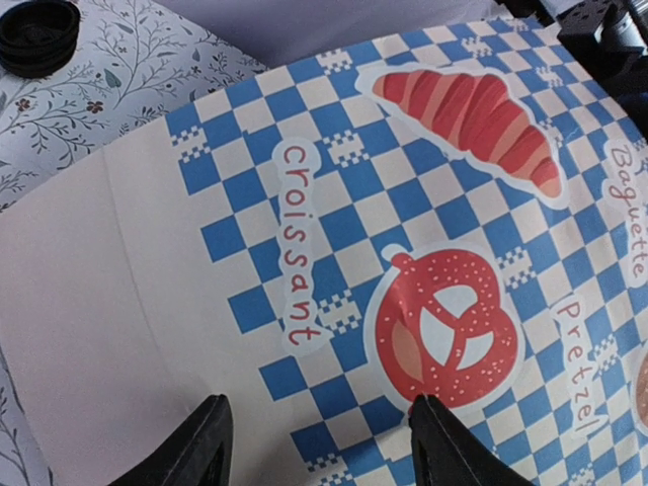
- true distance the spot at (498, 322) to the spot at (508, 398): 2.8 cm.
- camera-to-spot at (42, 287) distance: 11.2 cm.
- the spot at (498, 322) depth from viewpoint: 10.7 cm.
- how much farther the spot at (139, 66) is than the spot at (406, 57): 19.7 cm.
